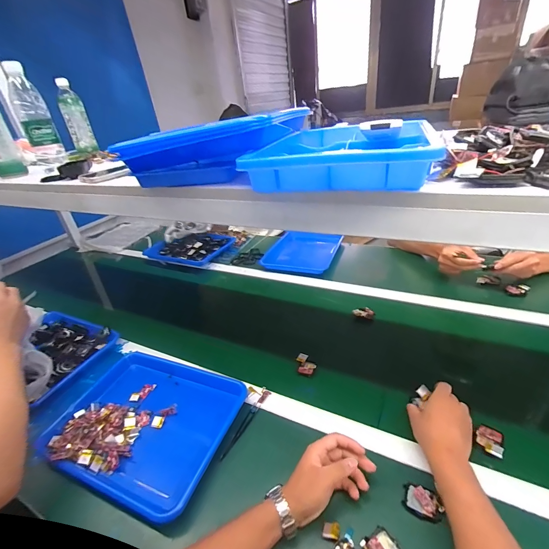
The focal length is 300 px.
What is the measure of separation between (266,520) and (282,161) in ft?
1.45

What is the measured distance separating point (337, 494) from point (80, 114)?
3.717 feet

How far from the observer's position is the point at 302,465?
423 mm

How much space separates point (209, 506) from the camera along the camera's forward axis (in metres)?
0.48

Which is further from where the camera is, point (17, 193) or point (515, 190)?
point (17, 193)

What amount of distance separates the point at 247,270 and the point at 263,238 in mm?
290

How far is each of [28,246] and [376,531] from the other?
2090 millimetres

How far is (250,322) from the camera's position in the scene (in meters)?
1.61

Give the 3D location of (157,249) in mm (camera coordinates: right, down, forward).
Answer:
(-463, -98, 1192)

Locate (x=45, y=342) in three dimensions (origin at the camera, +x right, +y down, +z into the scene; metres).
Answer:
(-0.609, 0.180, 0.800)

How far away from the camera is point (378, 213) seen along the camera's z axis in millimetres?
337

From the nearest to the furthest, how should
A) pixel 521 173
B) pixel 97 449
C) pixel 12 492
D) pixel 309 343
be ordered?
pixel 521 173 < pixel 12 492 < pixel 97 449 < pixel 309 343

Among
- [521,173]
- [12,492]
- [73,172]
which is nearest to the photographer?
[521,173]

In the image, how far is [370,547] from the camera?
37.9 centimetres

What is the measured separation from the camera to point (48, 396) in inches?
25.18

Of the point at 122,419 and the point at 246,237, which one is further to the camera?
the point at 246,237

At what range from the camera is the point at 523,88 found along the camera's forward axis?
27.13 inches

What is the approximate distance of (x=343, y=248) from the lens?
3.754ft

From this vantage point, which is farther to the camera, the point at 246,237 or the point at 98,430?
the point at 246,237

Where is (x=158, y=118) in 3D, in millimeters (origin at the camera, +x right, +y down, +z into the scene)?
(-869, -1168, 2255)

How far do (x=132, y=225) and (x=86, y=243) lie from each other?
319mm

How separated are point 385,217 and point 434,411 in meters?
0.33

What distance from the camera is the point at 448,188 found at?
12.37 inches
